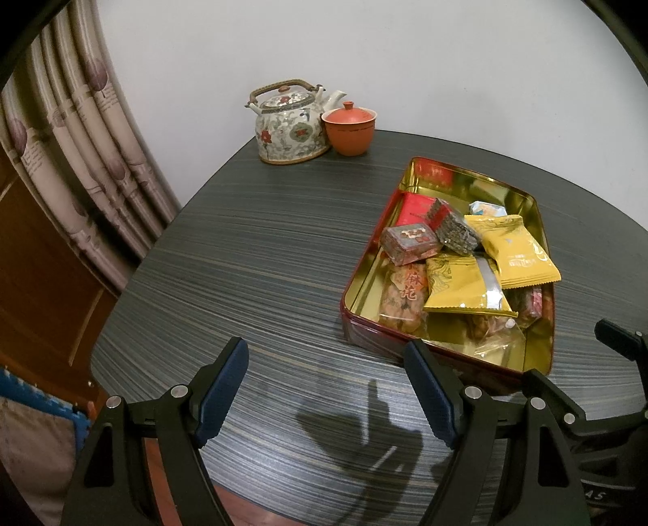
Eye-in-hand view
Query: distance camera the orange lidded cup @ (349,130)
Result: 322 mm.
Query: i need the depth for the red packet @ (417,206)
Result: 264 mm.
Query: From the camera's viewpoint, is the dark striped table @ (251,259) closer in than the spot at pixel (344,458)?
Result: No.
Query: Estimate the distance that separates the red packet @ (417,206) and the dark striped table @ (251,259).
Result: 195 mm.
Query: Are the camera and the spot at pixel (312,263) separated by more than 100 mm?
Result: Yes.
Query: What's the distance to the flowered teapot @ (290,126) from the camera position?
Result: 329 mm.
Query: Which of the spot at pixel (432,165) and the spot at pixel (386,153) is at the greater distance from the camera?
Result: The spot at pixel (386,153).
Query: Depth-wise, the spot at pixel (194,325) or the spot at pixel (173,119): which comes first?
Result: The spot at pixel (194,325).
